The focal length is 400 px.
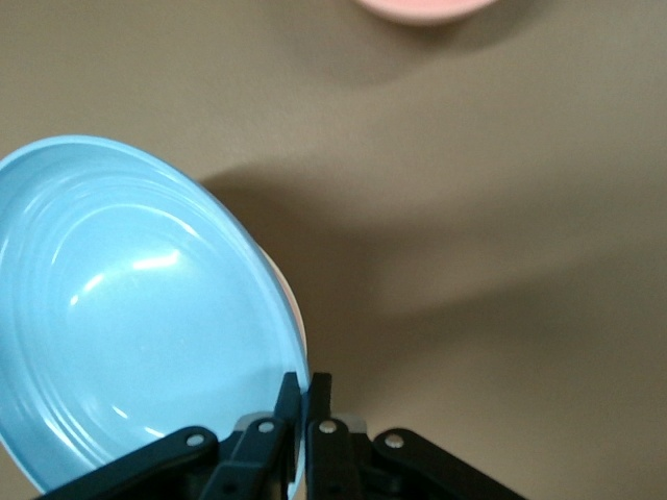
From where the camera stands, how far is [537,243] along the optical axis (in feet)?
0.85

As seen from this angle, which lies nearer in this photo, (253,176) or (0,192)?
(0,192)

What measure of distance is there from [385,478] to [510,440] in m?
0.22

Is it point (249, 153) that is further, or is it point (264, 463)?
point (249, 153)

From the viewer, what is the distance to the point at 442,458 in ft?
0.34

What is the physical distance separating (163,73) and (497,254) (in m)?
0.25

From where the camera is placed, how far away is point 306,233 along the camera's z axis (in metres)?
0.28

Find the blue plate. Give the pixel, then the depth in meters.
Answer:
(137, 311), 0.164 meters

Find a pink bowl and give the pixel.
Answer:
(423,7)

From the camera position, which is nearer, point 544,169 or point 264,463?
point 264,463

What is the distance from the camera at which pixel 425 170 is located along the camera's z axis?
0.26 metres

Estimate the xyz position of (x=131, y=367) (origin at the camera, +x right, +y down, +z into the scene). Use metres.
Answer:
(-0.086, 0.049, 0.168)

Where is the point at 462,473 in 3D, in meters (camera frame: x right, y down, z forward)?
(0.031, 0.054, 0.097)

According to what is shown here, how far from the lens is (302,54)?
0.837ft

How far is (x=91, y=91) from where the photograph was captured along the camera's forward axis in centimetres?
27.5

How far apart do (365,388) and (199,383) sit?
0.498 feet

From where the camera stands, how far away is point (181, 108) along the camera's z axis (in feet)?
0.89

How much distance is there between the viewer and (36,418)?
0.559ft

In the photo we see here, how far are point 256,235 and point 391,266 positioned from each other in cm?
9.4
